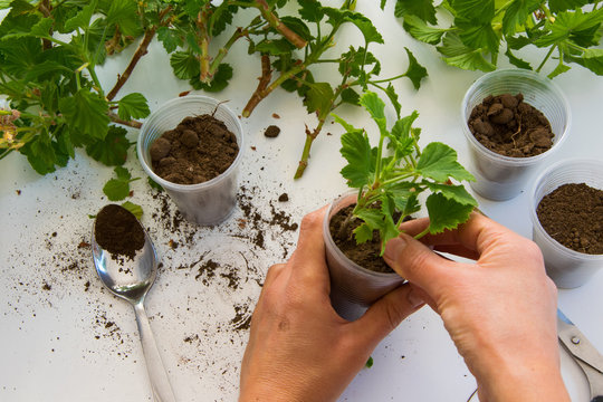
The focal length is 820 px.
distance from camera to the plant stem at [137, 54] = 58.8 centimetres
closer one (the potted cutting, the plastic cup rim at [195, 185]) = the potted cutting
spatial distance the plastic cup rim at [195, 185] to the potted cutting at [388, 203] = 15.4 centimetres
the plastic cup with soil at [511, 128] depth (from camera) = 57.0 centimetres
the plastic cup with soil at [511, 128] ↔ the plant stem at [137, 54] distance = 27.0 centimetres
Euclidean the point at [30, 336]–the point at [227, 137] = 19.2 centimetres
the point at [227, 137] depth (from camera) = 56.1 centimetres
